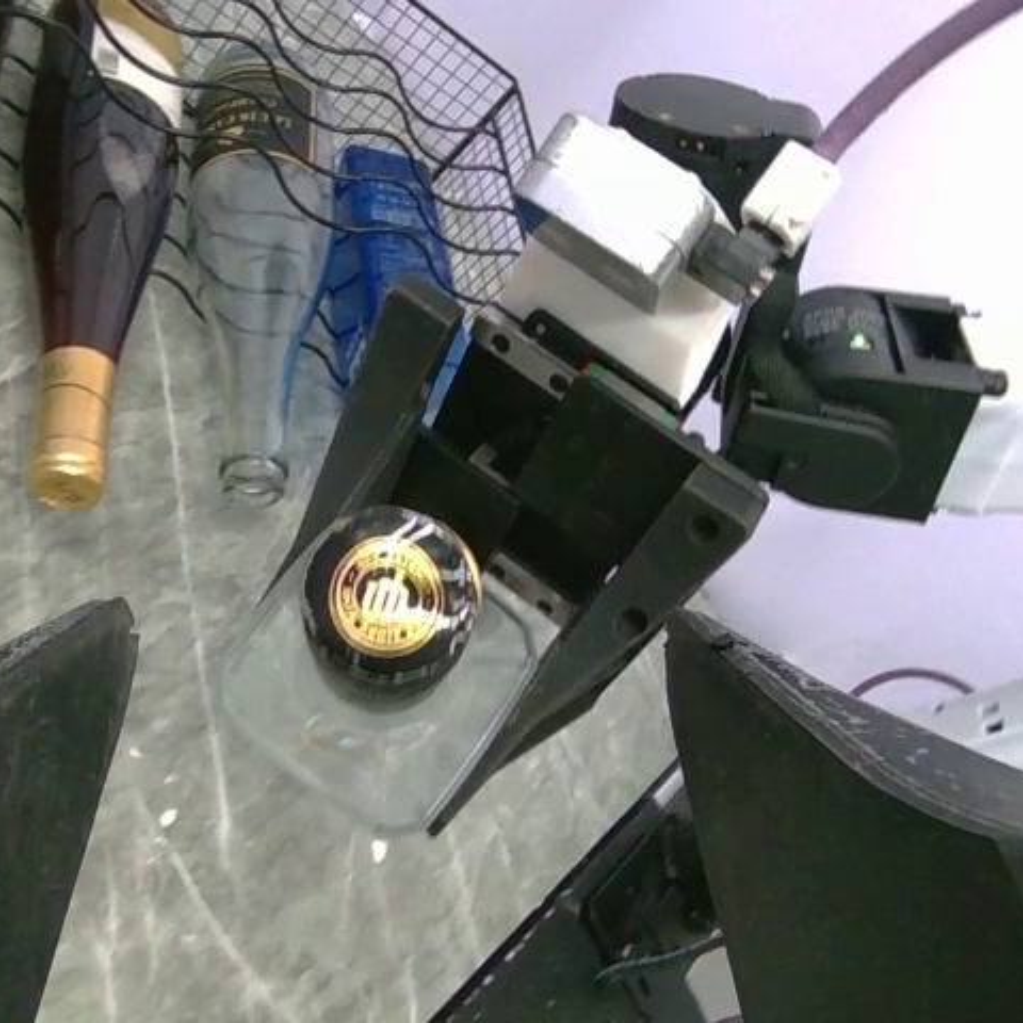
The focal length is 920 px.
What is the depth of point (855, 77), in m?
0.67
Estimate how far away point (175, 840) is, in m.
0.37
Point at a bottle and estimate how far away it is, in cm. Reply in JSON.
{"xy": [101, 150], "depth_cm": 41.9}
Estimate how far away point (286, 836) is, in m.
0.40
